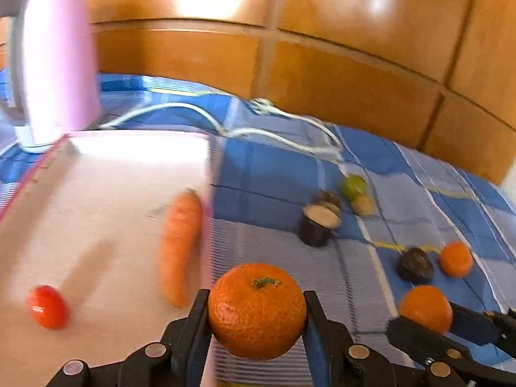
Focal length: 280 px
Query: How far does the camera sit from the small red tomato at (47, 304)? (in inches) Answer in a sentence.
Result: Relative to the camera, the small red tomato at (47, 304) sits at a depth of 5.0 inches.
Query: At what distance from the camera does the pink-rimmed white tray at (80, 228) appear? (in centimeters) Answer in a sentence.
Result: The pink-rimmed white tray at (80, 228) has a depth from the camera of 20.7 centimeters.
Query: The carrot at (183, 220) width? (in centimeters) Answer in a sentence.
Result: The width across the carrot at (183, 220) works out to 2.2 centimeters.
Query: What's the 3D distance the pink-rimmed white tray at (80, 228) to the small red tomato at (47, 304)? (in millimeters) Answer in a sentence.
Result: The direct distance between the pink-rimmed white tray at (80, 228) and the small red tomato at (47, 304) works out to 95 millimeters.
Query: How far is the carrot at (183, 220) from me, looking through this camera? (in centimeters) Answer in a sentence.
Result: The carrot at (183, 220) lies at roughly 19.9 centimeters from the camera.
